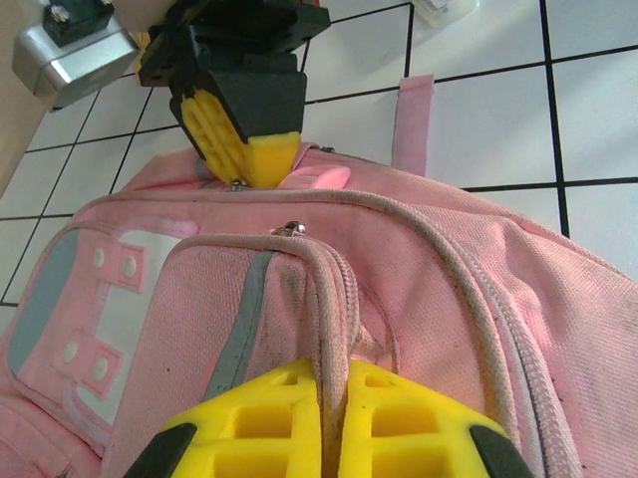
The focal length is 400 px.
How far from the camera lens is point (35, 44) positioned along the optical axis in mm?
148

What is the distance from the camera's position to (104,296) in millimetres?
234

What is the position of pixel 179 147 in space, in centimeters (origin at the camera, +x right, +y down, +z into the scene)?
(-13.7, -9.3, 39.2)

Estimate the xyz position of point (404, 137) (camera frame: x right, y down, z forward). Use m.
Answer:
(0.065, -0.077, 0.295)

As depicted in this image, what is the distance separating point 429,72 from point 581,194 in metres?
0.15

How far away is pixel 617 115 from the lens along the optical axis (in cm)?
24.1

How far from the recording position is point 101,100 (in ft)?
1.62

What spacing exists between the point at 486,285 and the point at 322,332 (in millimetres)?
47

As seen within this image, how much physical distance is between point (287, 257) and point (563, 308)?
0.271 ft

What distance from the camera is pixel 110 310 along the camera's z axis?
0.746 ft

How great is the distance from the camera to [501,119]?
0.27m

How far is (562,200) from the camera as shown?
0.763ft

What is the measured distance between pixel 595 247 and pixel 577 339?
133 mm

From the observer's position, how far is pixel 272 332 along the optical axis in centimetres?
11.1

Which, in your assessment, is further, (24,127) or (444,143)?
(24,127)

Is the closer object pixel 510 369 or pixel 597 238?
pixel 510 369

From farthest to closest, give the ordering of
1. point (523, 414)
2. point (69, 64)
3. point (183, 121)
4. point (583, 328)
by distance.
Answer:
point (183, 121)
point (69, 64)
point (583, 328)
point (523, 414)

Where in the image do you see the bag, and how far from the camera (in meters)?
(449, 300), 0.105 meters
